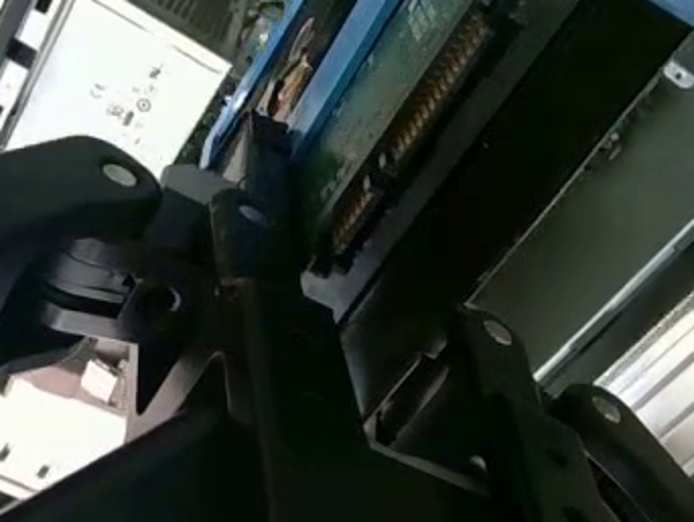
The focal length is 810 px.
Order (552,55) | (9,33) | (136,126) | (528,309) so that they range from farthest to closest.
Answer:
(528,309)
(136,126)
(9,33)
(552,55)

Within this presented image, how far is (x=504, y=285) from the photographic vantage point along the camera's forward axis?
0.582 meters

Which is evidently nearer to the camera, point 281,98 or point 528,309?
point 281,98

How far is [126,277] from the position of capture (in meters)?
0.105

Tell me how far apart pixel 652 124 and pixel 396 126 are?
0.441 m

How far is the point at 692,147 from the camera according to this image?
459 mm

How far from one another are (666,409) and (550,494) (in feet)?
2.213

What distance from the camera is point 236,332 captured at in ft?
0.295

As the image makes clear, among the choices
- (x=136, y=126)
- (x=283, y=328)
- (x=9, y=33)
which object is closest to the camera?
(x=283, y=328)

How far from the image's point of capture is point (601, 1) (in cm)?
10.9

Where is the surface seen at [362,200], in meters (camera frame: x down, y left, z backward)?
(-0.010, -0.002, -0.126)

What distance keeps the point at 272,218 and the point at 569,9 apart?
5.1 cm

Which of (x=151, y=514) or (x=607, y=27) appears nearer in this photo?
(x=151, y=514)

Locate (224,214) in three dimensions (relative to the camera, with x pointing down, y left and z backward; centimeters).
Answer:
(-0.7, 1.8, -11.5)

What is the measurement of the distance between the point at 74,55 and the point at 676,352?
528 millimetres

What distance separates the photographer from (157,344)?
10.8cm

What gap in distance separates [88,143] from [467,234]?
0.058m

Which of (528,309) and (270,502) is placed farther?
(528,309)

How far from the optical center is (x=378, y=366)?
0.436 feet

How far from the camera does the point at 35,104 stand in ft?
1.239

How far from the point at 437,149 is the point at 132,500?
2.82 inches

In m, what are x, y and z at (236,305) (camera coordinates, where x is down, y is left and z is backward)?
(0.005, 0.013, -0.094)

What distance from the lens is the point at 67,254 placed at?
102mm
